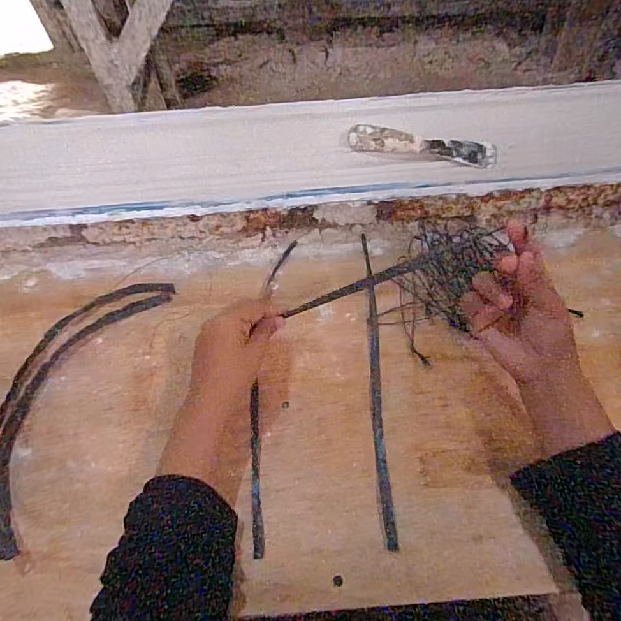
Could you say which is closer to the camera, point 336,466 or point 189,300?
point 336,466

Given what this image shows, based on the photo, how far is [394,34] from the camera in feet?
7.106

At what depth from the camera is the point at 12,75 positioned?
7.358 feet

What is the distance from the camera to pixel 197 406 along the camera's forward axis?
0.408 m

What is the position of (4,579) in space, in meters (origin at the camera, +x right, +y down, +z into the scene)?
(-0.247, 0.218, 0.381)

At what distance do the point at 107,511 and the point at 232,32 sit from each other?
2.313 m

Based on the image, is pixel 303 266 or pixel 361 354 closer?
pixel 361 354

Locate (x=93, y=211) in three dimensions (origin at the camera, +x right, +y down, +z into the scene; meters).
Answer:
(-0.250, -0.113, 0.533)

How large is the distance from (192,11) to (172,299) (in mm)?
2094

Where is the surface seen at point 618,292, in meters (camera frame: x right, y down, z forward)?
(0.348, -0.021, 0.514)

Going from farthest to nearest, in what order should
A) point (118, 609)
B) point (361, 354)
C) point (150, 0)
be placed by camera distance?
point (150, 0)
point (361, 354)
point (118, 609)

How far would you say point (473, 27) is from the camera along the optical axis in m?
2.116

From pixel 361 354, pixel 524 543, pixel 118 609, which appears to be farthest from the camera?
pixel 361 354

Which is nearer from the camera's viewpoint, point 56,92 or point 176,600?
point 176,600

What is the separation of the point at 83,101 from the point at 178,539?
7.703 ft

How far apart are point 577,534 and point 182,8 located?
2.430m

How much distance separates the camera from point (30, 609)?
369 mm

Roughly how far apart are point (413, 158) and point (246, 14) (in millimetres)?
2029

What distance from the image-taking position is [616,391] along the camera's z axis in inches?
17.86

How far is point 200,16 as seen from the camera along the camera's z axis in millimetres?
2103

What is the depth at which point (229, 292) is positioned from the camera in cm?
53.6

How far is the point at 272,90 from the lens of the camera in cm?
231.6

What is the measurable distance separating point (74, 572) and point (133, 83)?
54.69 inches
